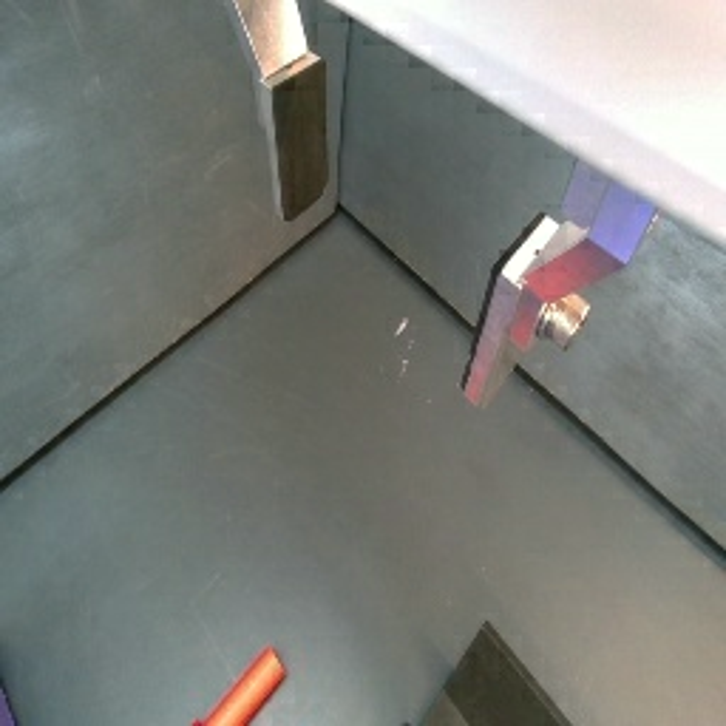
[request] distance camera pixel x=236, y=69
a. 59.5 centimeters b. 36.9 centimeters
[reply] b
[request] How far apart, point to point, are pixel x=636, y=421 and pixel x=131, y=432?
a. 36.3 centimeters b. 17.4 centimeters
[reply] a
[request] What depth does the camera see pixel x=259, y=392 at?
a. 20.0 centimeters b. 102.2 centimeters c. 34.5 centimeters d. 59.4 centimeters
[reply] c
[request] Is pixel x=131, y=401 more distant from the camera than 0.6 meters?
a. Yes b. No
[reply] b
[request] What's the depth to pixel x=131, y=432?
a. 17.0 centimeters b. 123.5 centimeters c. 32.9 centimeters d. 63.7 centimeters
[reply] c
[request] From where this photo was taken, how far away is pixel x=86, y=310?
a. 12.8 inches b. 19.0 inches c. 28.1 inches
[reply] a
